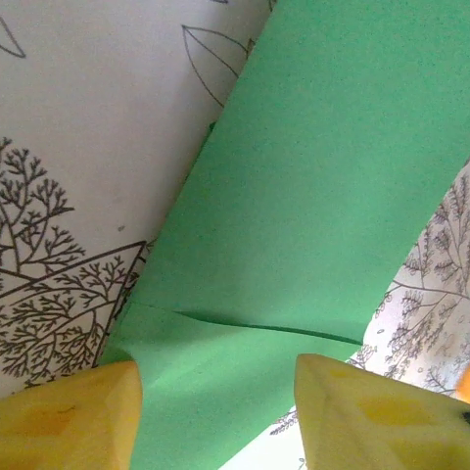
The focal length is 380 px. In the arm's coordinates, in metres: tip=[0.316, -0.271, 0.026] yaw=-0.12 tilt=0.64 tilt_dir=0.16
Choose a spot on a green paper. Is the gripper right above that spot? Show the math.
Green paper: pixel (218, 381)
Going straight down, the gripper lands at: (199, 361)
Gap right in the image ≈ 0.007 m
Gap up in the image ≈ -0.010 m
Image right, in the arm's axes = (cos(yaw), sin(yaw)) = (cos(-0.12), sin(-0.12)) = (0.993, -0.120)
Image up, in the arm's axes = (-sin(yaw), cos(yaw)) = (0.120, 0.993)
Move = gap right · image right + gap up · image up = 0.007 · (0.993, -0.120) + (-0.010) · (0.120, 0.993) = (0.006, -0.011) m
Goal = tip + move = (0.316, -0.271) + (0.006, -0.011) = (0.322, -0.282) m
Distance to move = √(0.006² + (-0.011)²) = 0.013 m
Lined up (within 0.02 m)? 0.013 < 0.02, so yes
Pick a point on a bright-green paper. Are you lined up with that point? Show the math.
Bright-green paper: pixel (362, 103)
Going straight down, the gripper lands at: (199, 361)
Gap right in the image ≈ 0.052 m
Gap up in the image ≈ 0.064 m
Image right, in the arm's axes = (cos(yaw), sin(yaw)) = (cos(-0.12), sin(-0.12)) = (0.993, -0.120)
Image up, in the arm's axes = (-sin(yaw), cos(yaw)) = (0.120, 0.993)
Move = gap right · image right + gap up · image up = 0.052 · (0.993, -0.120) + 0.064 · (0.120, 0.993) = (0.059, 0.057) m
Goal = tip + move = (0.316, -0.271) + (0.059, 0.057) = (0.375, -0.214) m
Distance to move = √(0.059² + 0.057²) = 0.082 m
Lined up (within 0.02 m)? 0.082 ≥ 0.02, so no
